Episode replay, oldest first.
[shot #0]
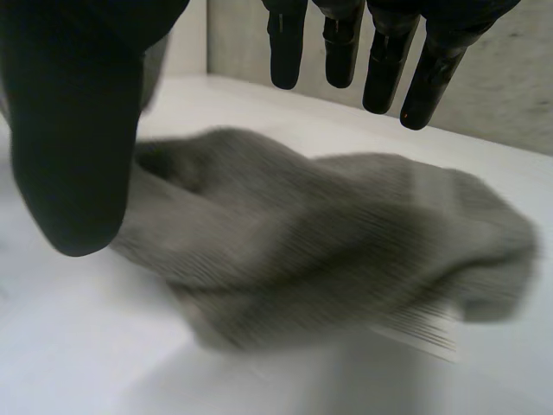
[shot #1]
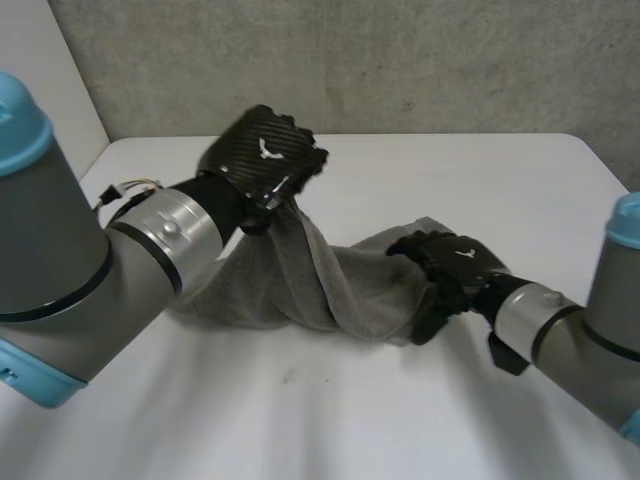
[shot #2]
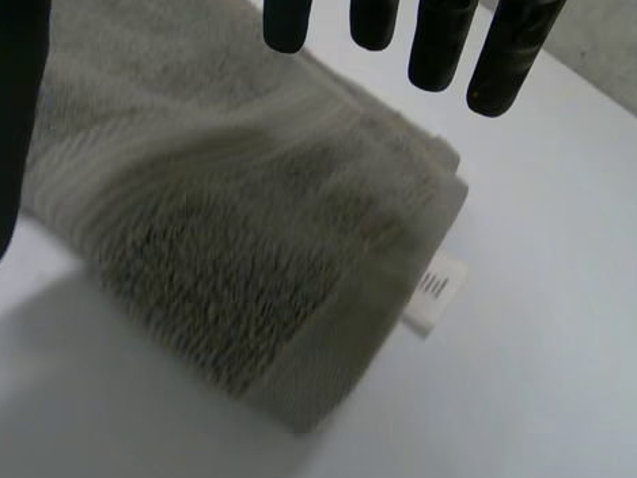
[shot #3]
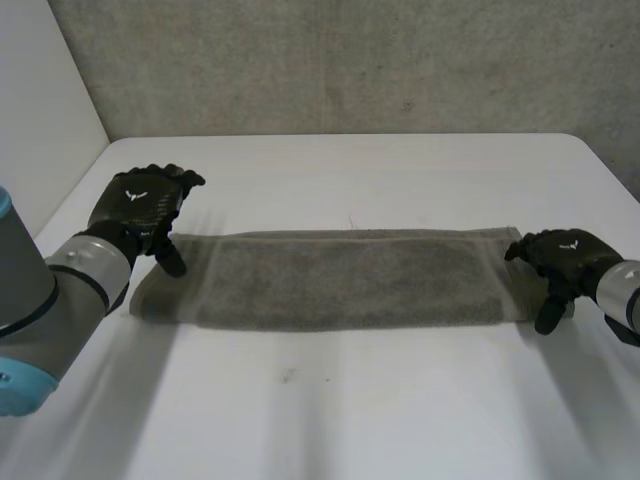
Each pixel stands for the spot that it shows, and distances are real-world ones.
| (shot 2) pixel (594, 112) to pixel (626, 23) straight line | 10.5 cm |
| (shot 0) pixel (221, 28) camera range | 89.5 cm |
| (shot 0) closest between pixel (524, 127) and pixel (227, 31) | pixel (524, 127) |
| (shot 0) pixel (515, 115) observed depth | 56.7 cm |
